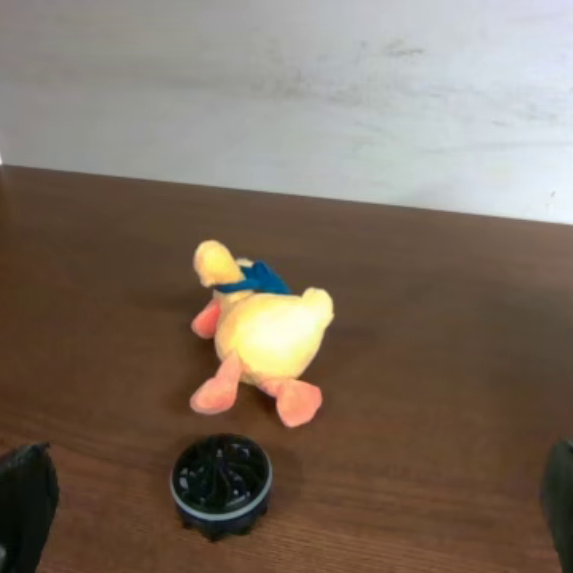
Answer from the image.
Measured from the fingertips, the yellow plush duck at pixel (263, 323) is 229 millimetres away.
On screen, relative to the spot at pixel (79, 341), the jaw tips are lower.
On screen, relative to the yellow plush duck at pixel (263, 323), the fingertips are lower.
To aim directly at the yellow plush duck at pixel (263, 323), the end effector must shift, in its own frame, down.
